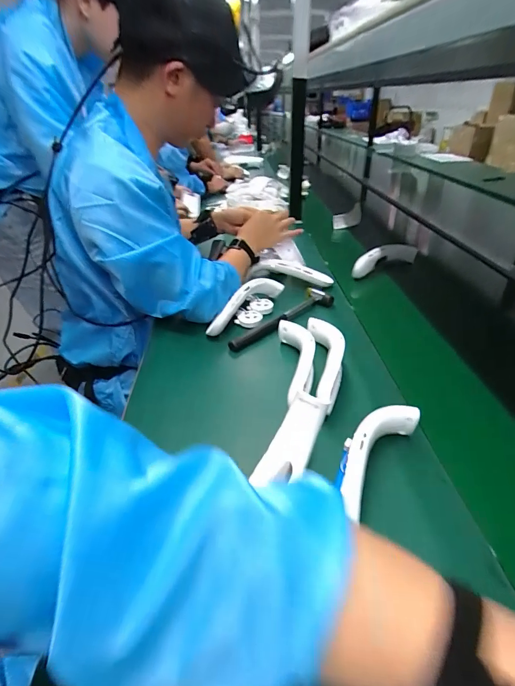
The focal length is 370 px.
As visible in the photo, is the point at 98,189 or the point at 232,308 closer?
the point at 98,189

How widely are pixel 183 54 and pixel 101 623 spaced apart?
0.703 m

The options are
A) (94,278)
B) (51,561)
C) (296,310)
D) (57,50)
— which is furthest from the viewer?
(57,50)

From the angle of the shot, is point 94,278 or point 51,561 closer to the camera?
point 51,561

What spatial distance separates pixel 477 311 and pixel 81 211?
1582 millimetres

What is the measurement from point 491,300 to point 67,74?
161.0 cm

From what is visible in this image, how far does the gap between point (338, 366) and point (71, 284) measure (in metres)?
0.512

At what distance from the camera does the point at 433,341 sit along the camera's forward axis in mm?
573

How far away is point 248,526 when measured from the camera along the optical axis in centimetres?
18.5

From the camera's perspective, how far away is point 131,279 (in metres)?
0.619

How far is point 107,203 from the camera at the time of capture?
0.558 meters

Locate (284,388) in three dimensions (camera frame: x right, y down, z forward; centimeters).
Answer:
(4.6, 7.6, 62.1)

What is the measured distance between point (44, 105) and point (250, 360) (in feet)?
2.336

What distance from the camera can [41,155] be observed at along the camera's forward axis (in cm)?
86.7

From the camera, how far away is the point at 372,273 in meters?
0.928

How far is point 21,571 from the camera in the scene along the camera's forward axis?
0.156 meters

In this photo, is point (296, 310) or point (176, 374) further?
point (296, 310)

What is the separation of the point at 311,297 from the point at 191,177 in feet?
3.019

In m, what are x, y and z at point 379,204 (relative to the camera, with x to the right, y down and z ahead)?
(0.823, -0.934, 2.487)

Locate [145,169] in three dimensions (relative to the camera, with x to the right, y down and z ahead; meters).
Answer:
(-0.180, -0.278, 0.590)

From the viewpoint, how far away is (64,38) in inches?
32.38

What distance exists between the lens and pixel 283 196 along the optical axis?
1.419 metres

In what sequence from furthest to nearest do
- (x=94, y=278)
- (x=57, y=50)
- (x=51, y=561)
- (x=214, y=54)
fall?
(x=57, y=50) → (x=94, y=278) → (x=214, y=54) → (x=51, y=561)
